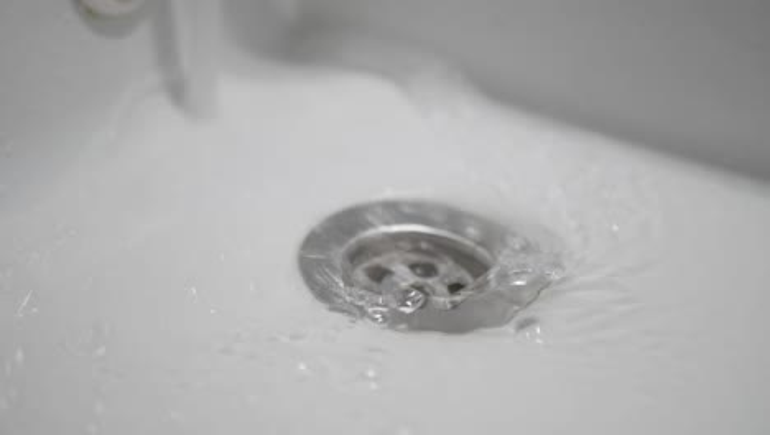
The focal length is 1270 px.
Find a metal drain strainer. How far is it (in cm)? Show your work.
Position in the image: (422, 267)
Opposite edges: (300, 254), (553, 277)
Apparent span = sqrt((553 - 300)^2 + (277 - 254)^2) = 254 px
Real span: about 6.9 cm
Distance from the camera = focal length * real span / apparent span = 1270 * 6.9 / 254 = 34.5 cm
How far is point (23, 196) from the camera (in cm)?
33.3
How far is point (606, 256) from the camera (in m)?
0.34
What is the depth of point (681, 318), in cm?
31.7
